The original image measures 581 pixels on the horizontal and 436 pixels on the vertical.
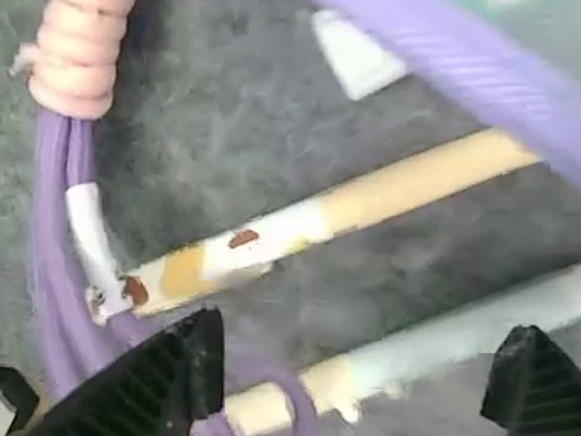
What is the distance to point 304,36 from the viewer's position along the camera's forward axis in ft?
0.495

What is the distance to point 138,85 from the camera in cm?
15.6

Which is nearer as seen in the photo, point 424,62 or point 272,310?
point 424,62

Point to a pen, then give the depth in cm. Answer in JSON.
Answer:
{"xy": [488, 319], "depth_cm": 17.5}

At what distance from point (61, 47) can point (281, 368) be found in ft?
0.336

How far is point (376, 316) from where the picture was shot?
181 millimetres

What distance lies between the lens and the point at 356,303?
0.588 feet

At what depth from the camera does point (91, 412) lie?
99mm

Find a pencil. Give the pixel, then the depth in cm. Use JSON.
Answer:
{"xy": [337, 213], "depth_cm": 16.0}

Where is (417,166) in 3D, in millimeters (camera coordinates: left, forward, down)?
(-29, 157, -12)

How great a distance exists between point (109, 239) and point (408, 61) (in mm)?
87

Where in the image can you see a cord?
(58, 236)

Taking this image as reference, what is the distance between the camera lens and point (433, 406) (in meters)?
0.192

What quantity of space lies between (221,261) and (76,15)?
6.5 cm

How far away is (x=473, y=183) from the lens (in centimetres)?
15.9

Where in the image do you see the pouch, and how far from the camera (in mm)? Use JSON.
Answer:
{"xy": [458, 55], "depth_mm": 132}

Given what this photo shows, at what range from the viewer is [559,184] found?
0.164 m

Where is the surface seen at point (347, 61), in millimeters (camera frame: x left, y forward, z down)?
(-12, 142, -33)

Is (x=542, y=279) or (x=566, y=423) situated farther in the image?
(x=542, y=279)
